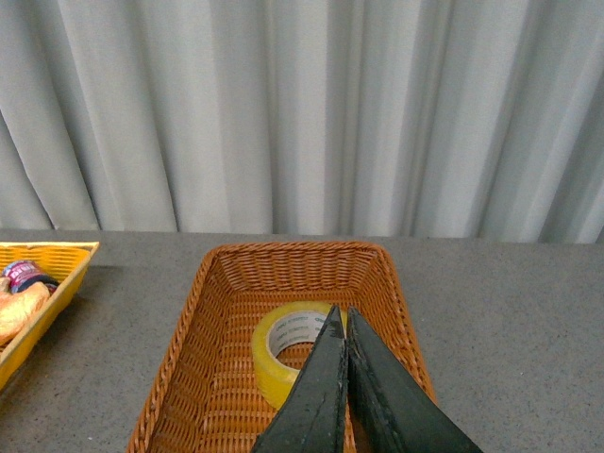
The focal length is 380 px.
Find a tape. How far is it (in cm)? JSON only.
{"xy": [294, 323], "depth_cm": 41.5}
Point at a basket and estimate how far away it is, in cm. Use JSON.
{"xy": [204, 406], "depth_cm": 36.7}
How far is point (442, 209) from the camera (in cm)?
66.5
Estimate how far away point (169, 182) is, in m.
0.647
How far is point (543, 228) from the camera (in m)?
0.675
